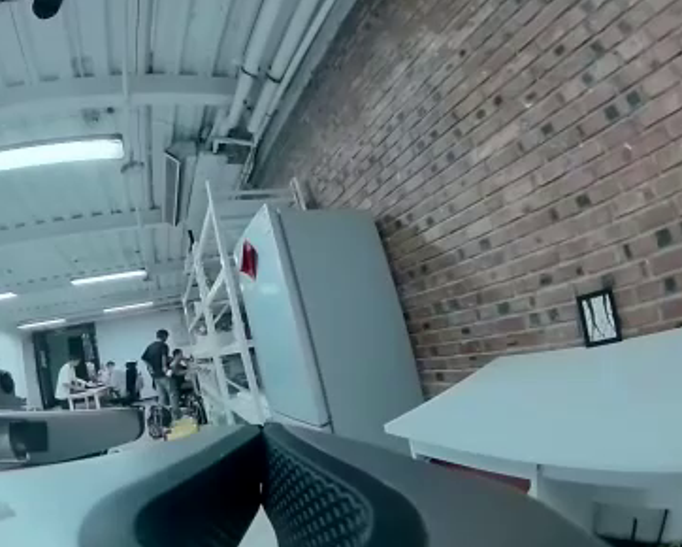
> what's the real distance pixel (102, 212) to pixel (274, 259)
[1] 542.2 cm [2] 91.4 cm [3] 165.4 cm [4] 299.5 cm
4
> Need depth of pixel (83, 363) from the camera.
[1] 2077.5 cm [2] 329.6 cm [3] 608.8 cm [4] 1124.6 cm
2
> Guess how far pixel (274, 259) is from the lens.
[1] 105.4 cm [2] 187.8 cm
1
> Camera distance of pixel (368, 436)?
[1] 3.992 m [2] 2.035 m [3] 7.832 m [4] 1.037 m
4
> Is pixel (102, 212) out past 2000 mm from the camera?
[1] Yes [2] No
1
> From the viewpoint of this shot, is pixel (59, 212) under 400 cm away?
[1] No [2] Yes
2
